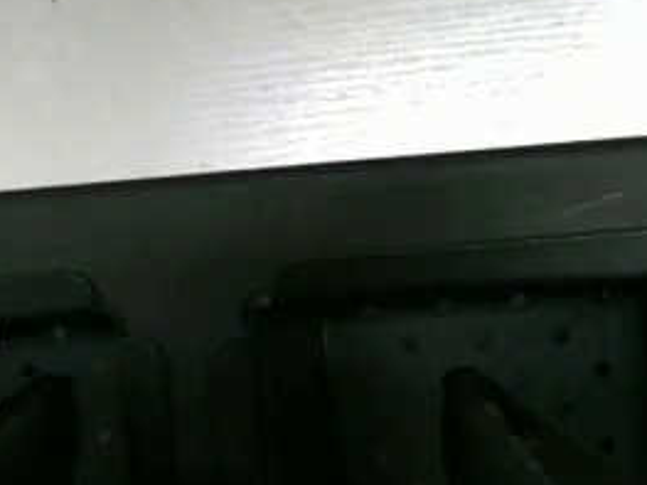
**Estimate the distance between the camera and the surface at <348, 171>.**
0.124 m

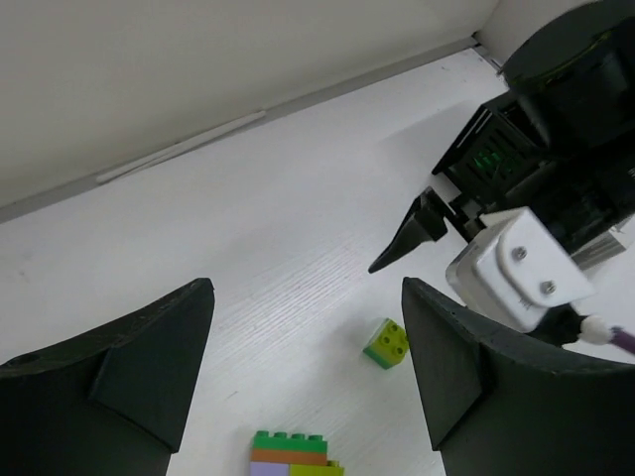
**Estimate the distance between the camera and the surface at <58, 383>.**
0.063 m

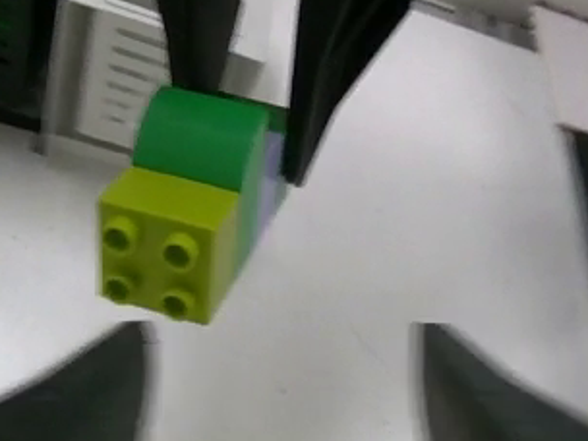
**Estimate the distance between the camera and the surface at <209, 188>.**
0.201 m

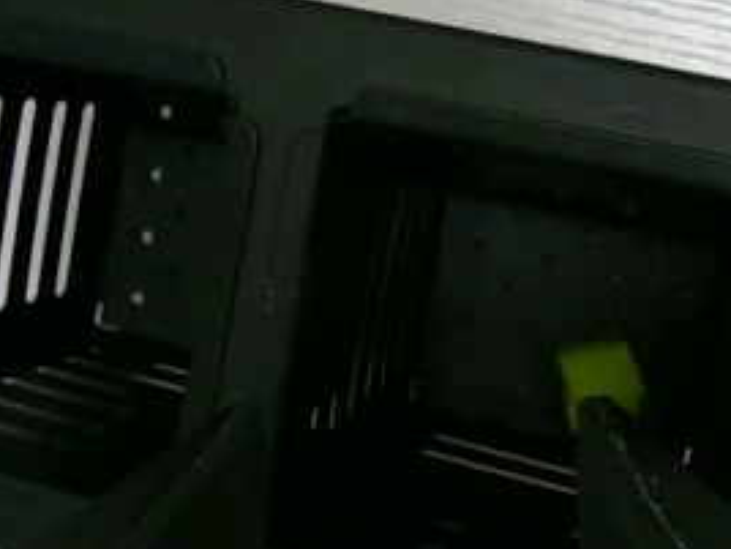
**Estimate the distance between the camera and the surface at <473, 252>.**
0.275 m

